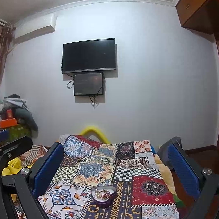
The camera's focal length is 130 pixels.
### From where this photo was taken, how far away is the bedspread near (97,168)?
Roughly 57 cm

### what is distance of the tin box near (104,196) to the camera
Roughly 37 cm

### For the spot at pixel (16,163) and the spot at pixel (208,113), whose distance to the camera is larger?
The spot at pixel (208,113)

